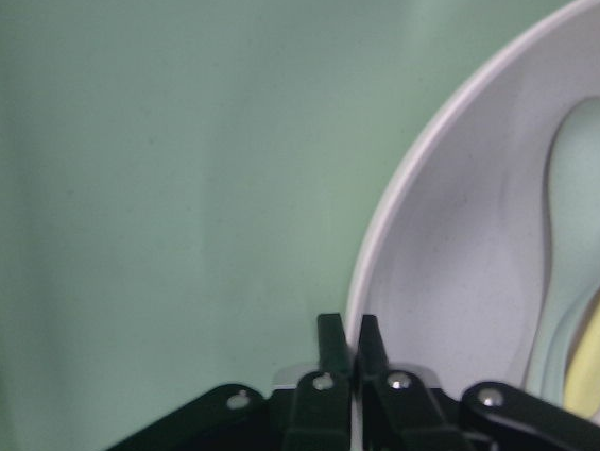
[request] What distance separates the point at (513,382) from the camera?
[a] 0.119 m [b] 0.645 m [c] 0.367 m [d] 0.209 m
[reply] d
[request] Estimate how far from the lens the point at (212,397) is.
[a] 0.105 m [b] 0.166 m
[reply] a
[request] How long would a straight line from the point at (227,252) to the point at (513,382) be?
[a] 0.141 m [b] 0.085 m [c] 0.392 m [d] 0.235 m
[reply] a
